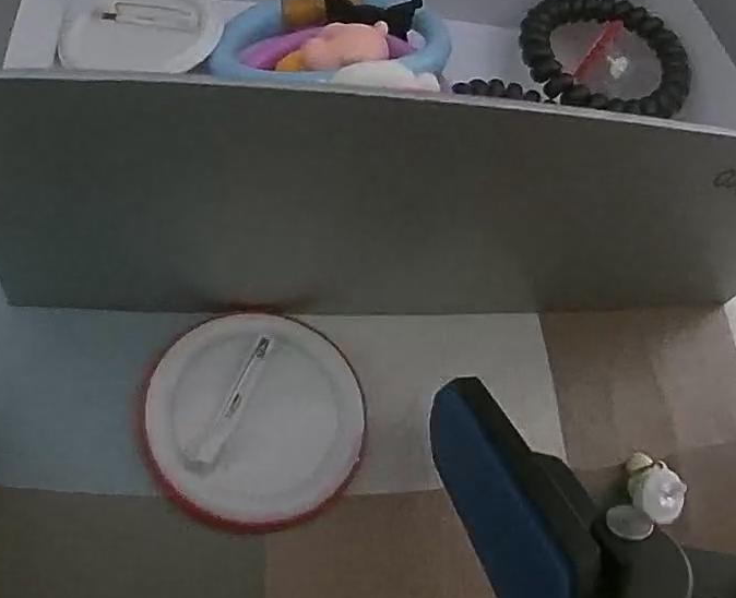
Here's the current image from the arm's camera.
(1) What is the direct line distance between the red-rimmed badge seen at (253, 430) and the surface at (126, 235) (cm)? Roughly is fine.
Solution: 4 centimeters
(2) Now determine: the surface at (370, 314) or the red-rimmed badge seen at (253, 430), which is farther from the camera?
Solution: the surface at (370, 314)
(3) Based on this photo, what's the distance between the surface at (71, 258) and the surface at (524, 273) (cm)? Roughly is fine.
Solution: 8 centimeters
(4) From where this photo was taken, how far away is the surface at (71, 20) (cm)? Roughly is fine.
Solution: 15 centimeters
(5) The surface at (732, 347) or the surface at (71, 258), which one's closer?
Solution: the surface at (71, 258)
